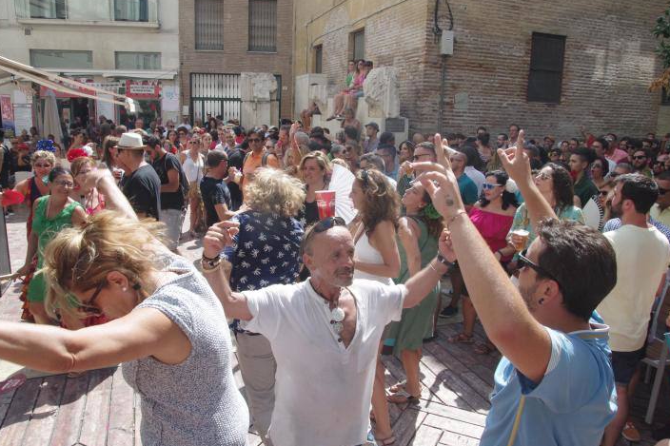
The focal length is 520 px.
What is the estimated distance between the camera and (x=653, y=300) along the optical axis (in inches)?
131

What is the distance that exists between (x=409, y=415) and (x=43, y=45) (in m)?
25.7

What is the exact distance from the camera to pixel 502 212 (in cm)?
495

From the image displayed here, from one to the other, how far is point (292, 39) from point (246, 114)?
17.0ft

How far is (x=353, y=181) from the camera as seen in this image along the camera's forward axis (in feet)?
12.4

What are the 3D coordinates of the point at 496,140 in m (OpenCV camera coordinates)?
(3.85, -1.98, 12.43)

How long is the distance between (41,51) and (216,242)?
85.4ft

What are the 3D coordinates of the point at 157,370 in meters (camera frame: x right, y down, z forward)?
(-0.58, 0.48, 1.69)

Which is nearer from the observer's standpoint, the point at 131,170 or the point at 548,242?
the point at 548,242

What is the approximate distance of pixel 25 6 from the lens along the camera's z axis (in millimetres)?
22839

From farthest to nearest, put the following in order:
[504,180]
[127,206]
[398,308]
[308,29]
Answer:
1. [308,29]
2. [504,180]
3. [127,206]
4. [398,308]

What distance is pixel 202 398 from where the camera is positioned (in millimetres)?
1766

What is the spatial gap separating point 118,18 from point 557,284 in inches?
1037

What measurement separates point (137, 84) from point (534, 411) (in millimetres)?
22918

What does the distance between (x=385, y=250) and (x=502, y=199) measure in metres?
2.15

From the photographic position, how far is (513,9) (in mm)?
12197

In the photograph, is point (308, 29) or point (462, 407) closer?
point (462, 407)

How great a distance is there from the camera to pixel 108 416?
3.75 meters

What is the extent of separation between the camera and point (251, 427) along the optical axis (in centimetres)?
359

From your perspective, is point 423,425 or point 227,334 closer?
point 227,334

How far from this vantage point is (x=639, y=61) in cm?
1401

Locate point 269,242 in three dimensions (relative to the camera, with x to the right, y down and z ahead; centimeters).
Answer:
(-41, 12, 326)

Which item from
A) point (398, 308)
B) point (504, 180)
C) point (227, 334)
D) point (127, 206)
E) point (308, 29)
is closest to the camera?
point (227, 334)
